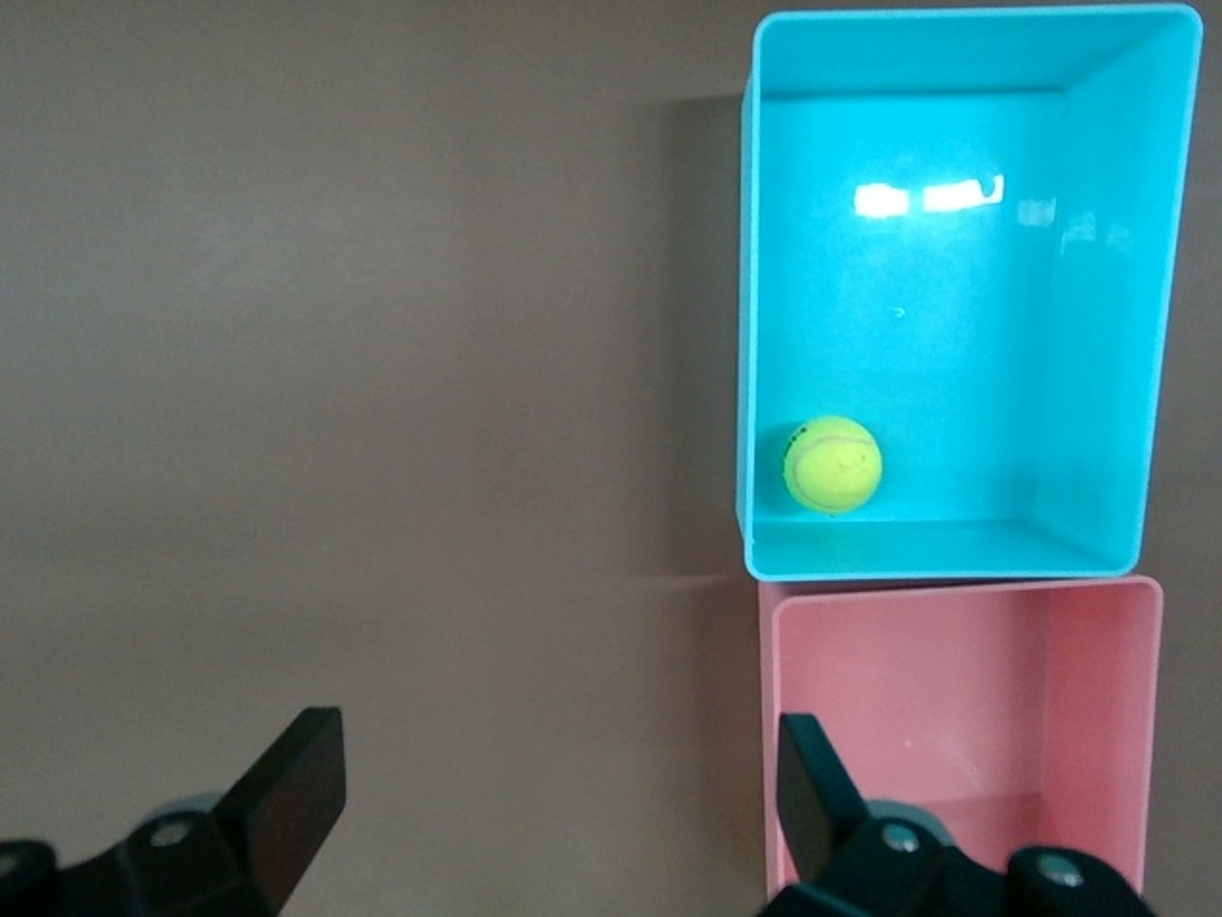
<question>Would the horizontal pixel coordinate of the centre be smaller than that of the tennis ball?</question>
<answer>Yes</answer>
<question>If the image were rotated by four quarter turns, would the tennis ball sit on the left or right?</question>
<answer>Right</answer>
